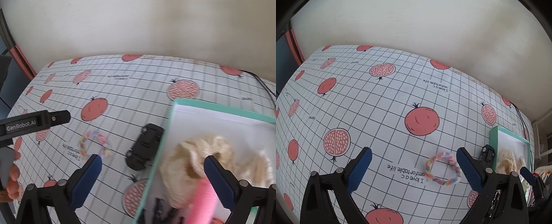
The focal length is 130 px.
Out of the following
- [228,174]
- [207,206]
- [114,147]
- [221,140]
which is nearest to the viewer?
[228,174]

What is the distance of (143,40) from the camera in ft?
1.183

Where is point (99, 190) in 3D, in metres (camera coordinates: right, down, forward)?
(-0.071, 0.137, 0.189)

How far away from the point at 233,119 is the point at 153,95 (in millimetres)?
172

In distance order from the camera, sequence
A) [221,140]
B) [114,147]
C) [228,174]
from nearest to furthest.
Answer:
[228,174] < [221,140] < [114,147]

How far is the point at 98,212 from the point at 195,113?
0.819ft

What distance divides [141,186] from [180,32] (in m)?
0.374

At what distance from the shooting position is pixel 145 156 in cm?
17.9

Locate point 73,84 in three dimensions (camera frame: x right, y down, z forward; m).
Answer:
(-0.220, -0.094, 0.393)

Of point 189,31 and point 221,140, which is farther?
point 189,31

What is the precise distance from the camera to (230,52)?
26.8cm

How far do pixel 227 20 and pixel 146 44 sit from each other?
0.256 metres

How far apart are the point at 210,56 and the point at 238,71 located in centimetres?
9.5

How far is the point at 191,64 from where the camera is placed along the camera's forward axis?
308 millimetres

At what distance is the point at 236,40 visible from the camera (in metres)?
0.235

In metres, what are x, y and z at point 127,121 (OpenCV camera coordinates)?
(-0.021, 0.018, 0.256)

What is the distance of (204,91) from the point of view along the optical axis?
24.8cm

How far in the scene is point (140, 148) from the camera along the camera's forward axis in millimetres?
192

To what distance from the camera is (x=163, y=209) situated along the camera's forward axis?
14.2 cm

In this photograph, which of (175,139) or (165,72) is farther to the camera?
(165,72)

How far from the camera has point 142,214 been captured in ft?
0.473

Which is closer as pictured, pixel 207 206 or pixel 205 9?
pixel 207 206

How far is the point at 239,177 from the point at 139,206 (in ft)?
0.469
